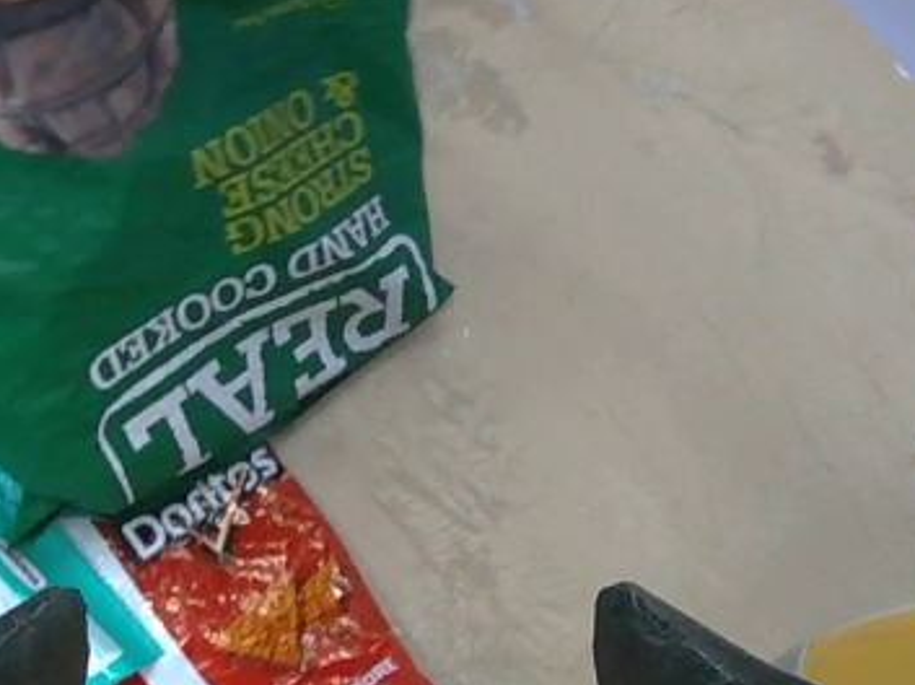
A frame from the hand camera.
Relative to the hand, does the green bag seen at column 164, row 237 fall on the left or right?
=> left
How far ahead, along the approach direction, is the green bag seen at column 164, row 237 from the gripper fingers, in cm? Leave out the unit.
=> 16.6
